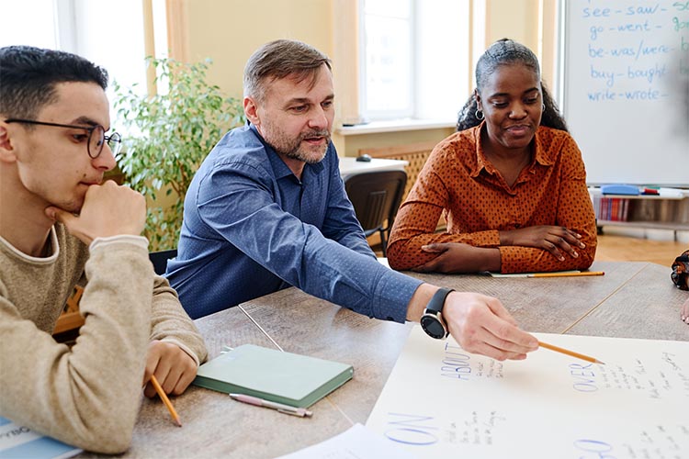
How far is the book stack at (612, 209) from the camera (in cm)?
456.6
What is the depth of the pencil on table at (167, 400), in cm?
92.5
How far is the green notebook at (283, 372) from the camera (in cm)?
100.4
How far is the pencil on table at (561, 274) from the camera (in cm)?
175.1
